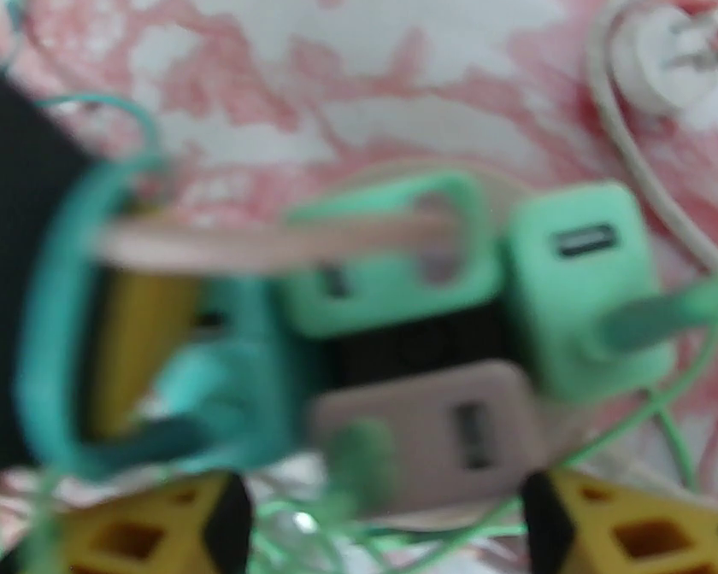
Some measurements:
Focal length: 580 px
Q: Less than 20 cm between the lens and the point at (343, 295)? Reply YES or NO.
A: YES
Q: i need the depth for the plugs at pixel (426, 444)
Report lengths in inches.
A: It's roughly 4 in from the lens.
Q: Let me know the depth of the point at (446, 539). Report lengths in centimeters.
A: 16 cm.
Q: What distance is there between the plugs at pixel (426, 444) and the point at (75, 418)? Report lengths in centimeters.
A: It comes to 6 cm.
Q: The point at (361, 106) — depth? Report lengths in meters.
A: It's 0.19 m away.
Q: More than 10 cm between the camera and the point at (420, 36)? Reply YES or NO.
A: YES
